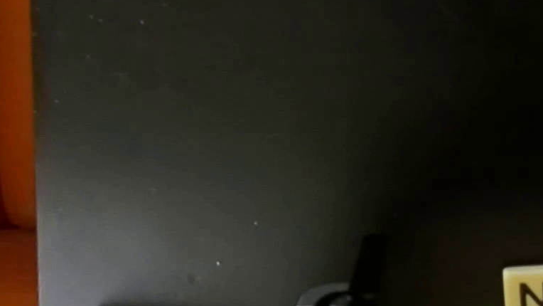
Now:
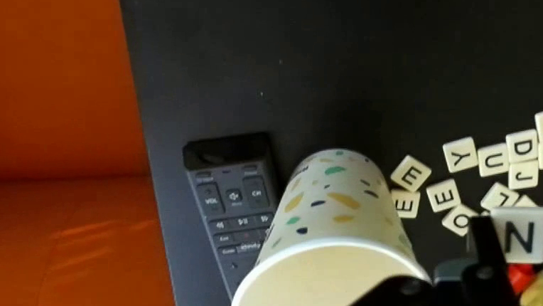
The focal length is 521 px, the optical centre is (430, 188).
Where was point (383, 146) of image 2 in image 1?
out of view
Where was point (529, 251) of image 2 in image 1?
moved
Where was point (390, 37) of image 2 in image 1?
[439, 219]
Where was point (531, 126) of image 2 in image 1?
out of view
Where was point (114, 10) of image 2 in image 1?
hidden
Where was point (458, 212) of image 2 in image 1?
out of view
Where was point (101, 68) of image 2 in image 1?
hidden
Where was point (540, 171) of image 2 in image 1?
out of view
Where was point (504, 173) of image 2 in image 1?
out of view
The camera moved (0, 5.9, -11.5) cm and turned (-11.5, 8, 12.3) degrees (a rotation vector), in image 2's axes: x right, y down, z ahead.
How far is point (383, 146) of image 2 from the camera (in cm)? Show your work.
In image 1: out of view, so can't triangulate
Depth: about 31.0 cm
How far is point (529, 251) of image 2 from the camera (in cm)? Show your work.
In image 1: it moved, so can't triangulate
Depth: about 17.0 cm
